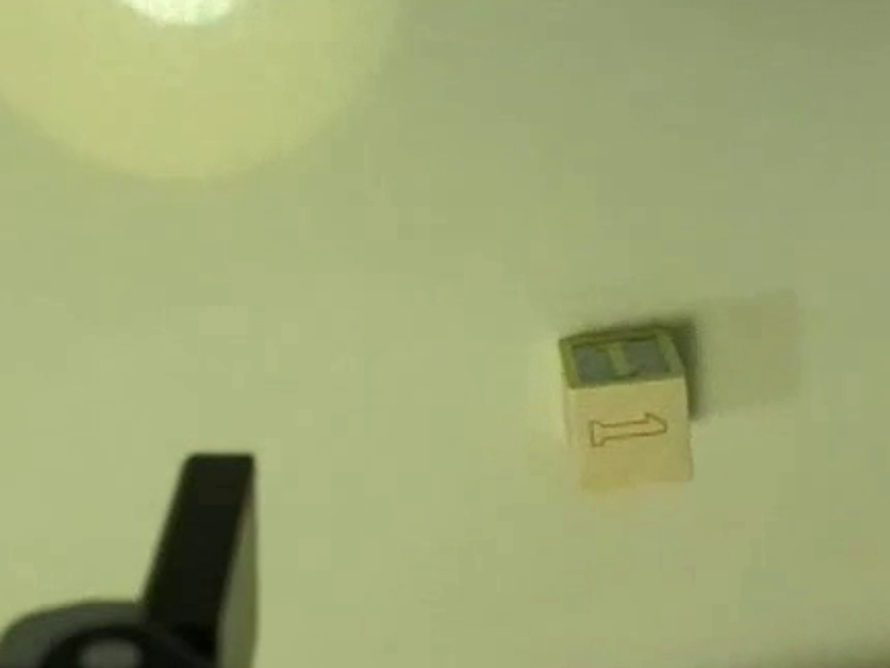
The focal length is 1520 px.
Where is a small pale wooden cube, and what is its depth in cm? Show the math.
Pixel: (626, 369)
Opposite edges: (620, 332), (633, 484)
Apparent size = √((633 - 620)² + (484 - 332)²) = 153 px
Actual size ≈ 4.0 cm
Distance = focal length × actual size / apparent size = 1520 × 4.0 / 153 = 39.7 cm
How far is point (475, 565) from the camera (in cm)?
43.3
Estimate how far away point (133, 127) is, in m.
0.378
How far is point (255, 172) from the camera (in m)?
0.382
